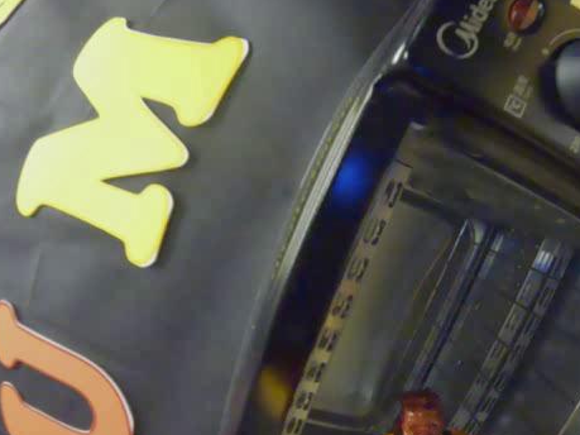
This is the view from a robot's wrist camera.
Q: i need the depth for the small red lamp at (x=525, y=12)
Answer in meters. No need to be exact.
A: About 0.09 meters
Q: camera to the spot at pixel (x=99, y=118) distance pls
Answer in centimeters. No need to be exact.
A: About 56 centimeters
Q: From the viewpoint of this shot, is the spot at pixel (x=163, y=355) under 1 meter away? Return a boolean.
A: True
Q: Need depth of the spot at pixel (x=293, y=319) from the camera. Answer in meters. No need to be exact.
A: About 0.11 meters
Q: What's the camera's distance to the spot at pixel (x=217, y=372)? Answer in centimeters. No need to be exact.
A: About 52 centimeters
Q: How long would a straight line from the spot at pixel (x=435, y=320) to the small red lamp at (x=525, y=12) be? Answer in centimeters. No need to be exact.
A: About 28 centimeters
